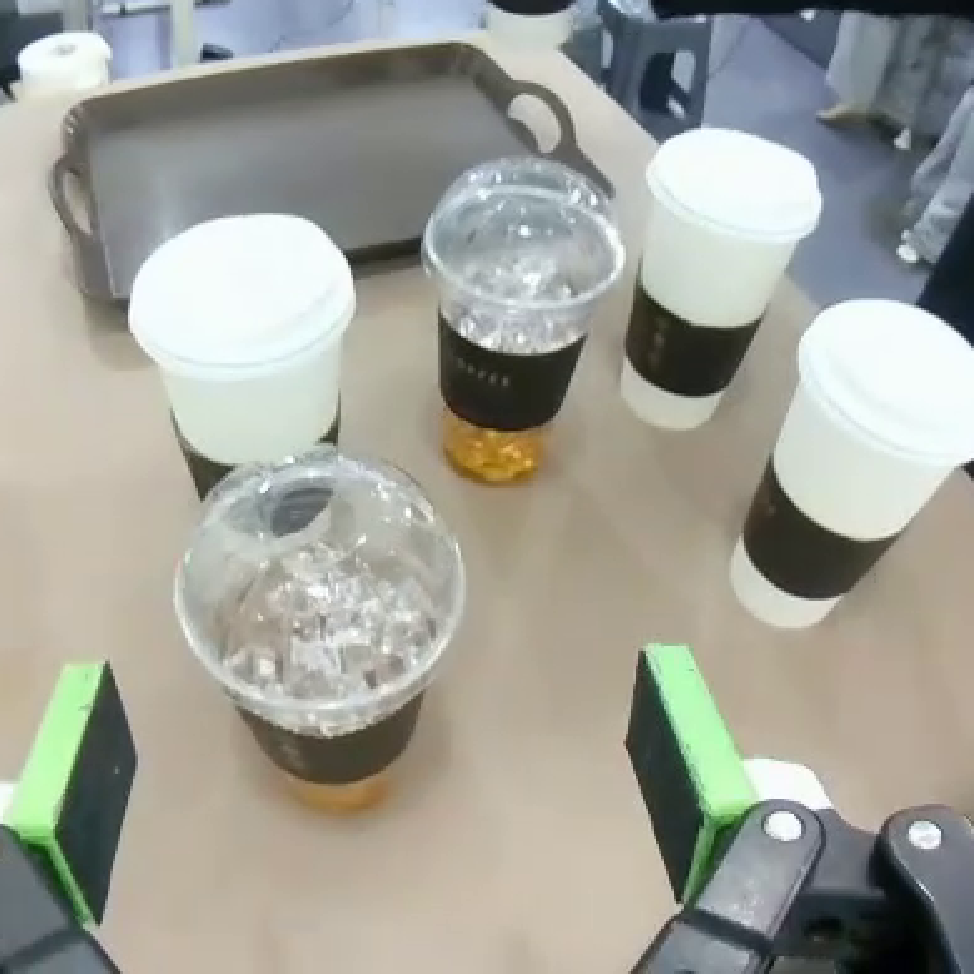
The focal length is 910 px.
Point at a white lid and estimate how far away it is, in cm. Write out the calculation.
Position in the image: (241, 291)
Opposite edges: (134, 333), (341, 255)
Apparent span = √((341 - 134)² + (333 - 255)²) = 221 px
Real span ≈ 8.6 cm
Distance = focal length · real span / apparent span = 910 · 8.6 / 221 = 35.4 cm
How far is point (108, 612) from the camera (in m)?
0.41
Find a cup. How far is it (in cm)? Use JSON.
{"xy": [892, 409], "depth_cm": 32.5}
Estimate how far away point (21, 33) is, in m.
2.42
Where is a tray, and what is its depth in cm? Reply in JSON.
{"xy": [354, 141], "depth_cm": 72.4}
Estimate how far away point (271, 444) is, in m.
0.36
